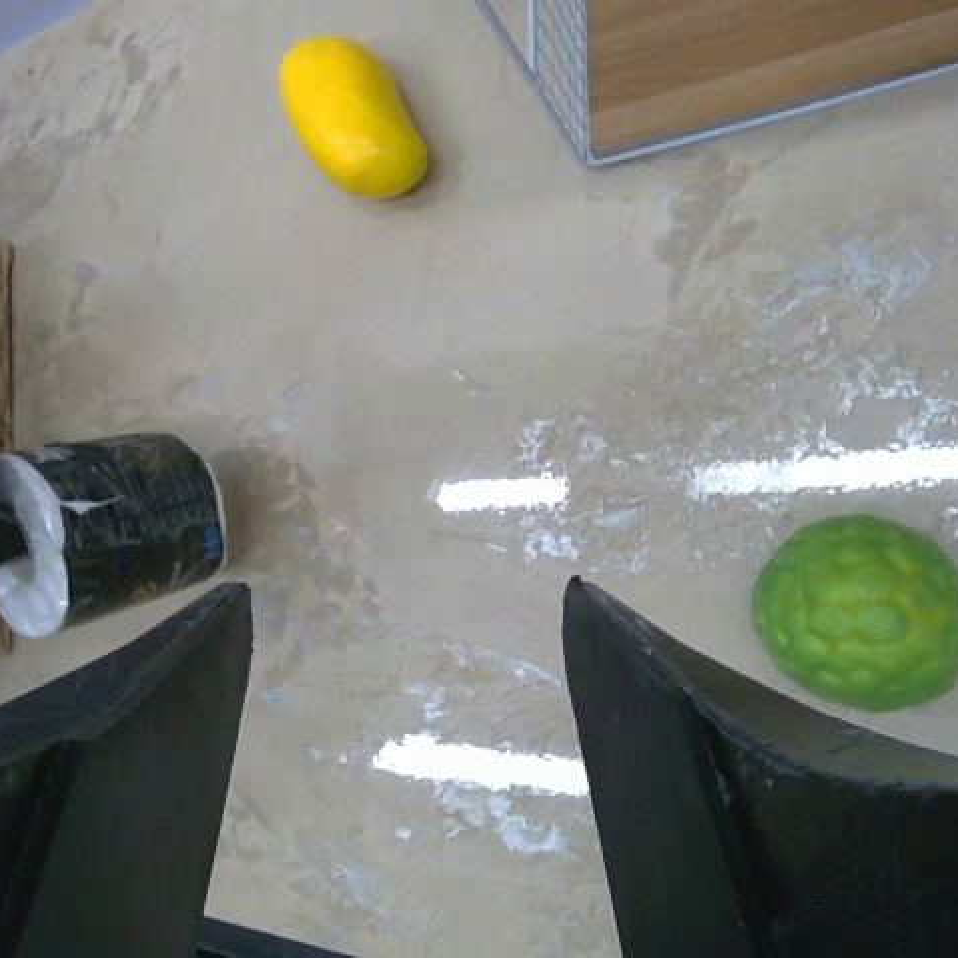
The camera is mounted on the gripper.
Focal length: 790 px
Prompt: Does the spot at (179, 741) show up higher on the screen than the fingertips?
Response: No.

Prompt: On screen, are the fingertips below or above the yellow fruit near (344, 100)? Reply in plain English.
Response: The fingertips appear below the yellow fruit near (344, 100) in the picture.

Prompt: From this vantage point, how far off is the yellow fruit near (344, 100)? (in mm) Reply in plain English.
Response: The camera depth at the yellow fruit near (344, 100) is 438 mm.

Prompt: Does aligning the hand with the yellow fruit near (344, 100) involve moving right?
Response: no

